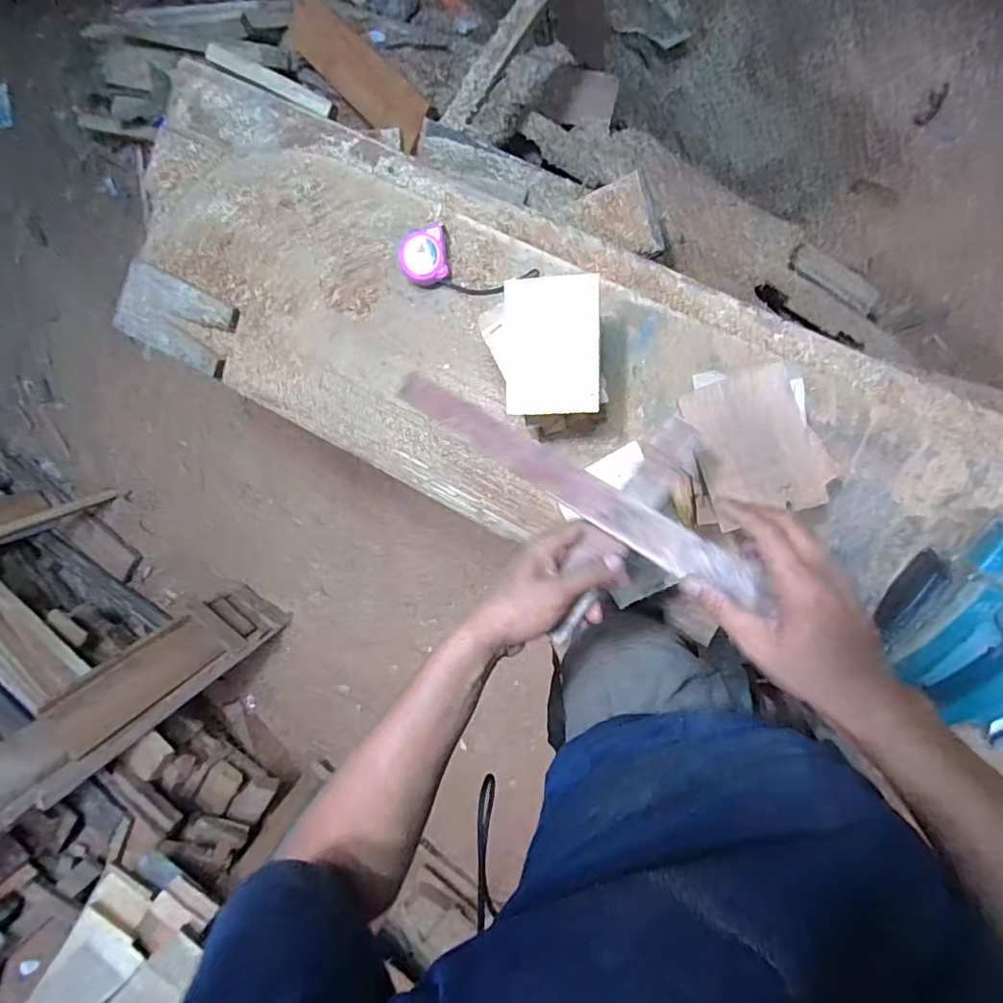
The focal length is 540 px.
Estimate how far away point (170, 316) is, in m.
0.839
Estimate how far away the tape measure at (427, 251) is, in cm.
74.0
